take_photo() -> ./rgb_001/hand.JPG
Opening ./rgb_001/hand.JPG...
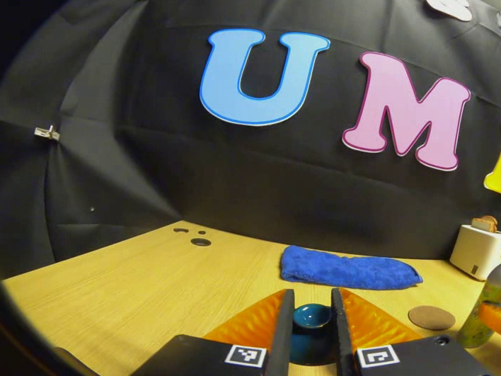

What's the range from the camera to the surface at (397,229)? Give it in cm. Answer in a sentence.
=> I'd say 51.8 cm.
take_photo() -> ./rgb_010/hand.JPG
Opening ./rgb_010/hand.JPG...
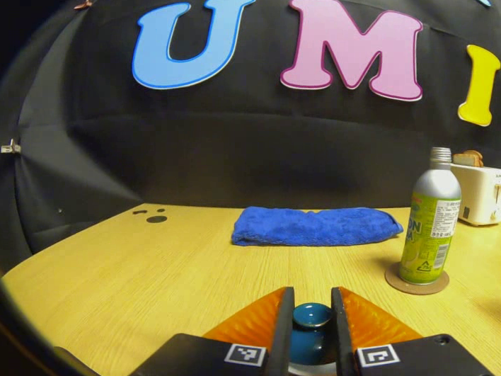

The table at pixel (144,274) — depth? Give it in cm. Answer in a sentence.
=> That's 28.1 cm.
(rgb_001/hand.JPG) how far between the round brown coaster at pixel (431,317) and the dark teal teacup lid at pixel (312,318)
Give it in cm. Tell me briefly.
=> Somewhere around 33.8 cm.
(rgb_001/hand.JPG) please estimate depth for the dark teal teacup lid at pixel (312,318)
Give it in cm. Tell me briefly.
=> Maybe 10.9 cm.
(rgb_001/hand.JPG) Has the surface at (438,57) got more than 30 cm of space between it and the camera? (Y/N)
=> Y
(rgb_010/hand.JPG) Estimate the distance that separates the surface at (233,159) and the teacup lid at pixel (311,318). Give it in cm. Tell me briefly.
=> Roughly 48.0 cm.
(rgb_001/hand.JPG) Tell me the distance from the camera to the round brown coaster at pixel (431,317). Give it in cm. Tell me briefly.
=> Approximately 23.5 cm.
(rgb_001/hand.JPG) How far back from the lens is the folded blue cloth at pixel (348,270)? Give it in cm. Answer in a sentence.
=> It's about 42.7 cm away.
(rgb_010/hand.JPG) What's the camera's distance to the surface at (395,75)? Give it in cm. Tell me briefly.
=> Estimated at 38.9 cm.
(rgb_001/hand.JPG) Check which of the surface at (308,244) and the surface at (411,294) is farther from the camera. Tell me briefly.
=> the surface at (308,244)
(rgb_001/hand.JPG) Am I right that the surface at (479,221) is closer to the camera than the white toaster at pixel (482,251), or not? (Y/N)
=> N
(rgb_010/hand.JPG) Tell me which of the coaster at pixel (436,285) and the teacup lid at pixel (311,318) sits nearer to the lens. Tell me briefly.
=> The teacup lid.
